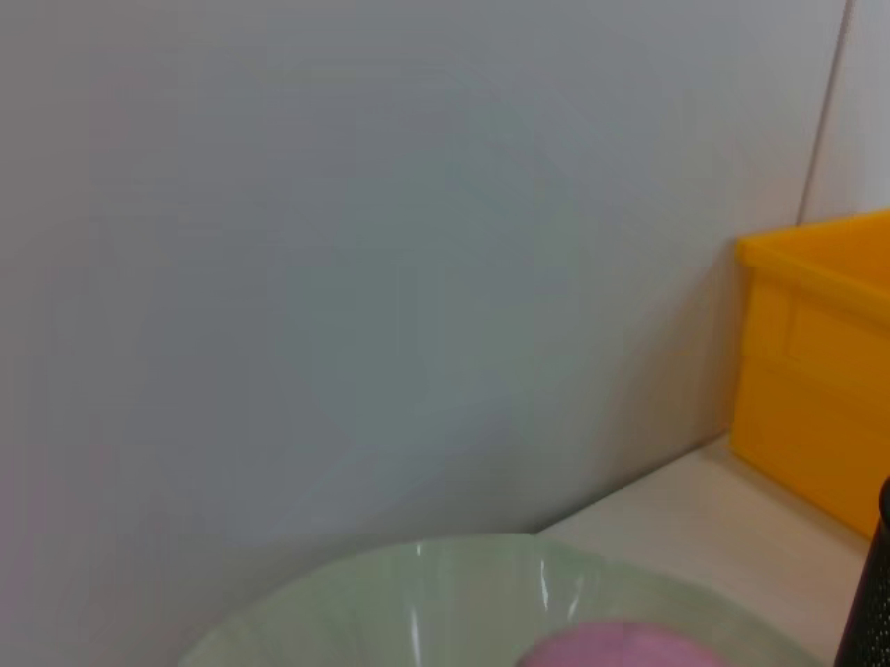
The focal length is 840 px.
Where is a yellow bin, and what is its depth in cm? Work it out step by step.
Location: (811, 424)
Edges: (810, 225), (810, 499)
Apparent span = 499 - 225 = 274 px
Real span ≈ 13.2 cm
Distance from the camera = focal length · real span / apparent span = 840 · 13.2 / 274 = 40.5 cm
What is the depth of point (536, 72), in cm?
28.8
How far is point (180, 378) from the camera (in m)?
0.26
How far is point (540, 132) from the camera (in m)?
0.30
